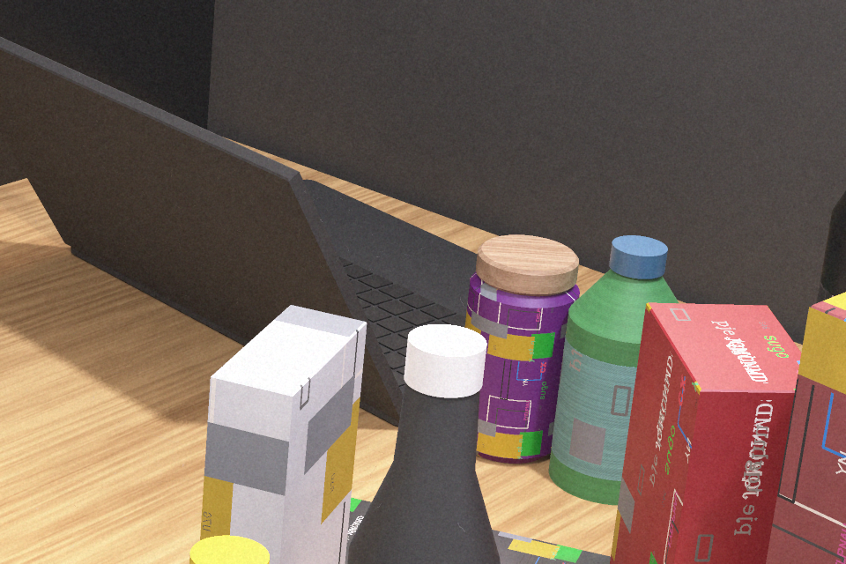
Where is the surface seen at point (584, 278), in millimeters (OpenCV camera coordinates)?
(109, -3, 1584)

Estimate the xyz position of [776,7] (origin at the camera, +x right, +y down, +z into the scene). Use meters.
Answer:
(0.221, -0.172, 1.476)

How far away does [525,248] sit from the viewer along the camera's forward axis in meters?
1.30

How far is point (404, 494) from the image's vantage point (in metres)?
0.90

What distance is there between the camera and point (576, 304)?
1274mm

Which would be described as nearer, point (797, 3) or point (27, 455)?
point (27, 455)

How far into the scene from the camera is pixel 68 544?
1188 mm

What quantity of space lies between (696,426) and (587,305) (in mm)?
255

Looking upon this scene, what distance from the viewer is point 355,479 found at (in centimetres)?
128.2

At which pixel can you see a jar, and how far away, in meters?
(520, 341), 1.283 meters

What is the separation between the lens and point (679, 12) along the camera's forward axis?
1.52 metres

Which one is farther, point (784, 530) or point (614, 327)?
point (614, 327)

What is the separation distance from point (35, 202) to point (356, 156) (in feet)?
0.79

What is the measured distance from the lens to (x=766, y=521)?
104.0 cm

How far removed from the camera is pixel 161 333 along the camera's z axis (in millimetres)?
1437

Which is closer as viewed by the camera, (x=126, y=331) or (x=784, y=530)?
(x=784, y=530)

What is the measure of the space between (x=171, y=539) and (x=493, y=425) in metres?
0.20

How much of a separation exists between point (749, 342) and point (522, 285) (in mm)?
232

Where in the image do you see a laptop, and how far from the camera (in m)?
[222, 222], 1.313 m
